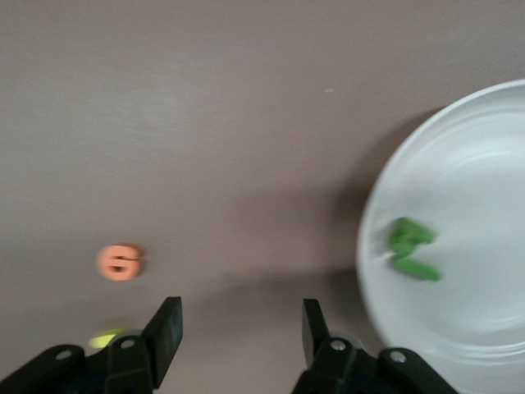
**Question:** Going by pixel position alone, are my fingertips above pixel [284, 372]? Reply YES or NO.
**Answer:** YES.

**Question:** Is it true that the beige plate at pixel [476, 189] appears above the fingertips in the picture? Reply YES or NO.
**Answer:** YES.

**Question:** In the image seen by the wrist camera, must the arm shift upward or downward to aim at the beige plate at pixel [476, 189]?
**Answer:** Up, in the image.

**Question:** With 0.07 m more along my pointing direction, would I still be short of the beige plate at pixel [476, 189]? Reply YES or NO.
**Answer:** NO.

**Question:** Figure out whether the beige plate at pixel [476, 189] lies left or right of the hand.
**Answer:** Right, no doubt.

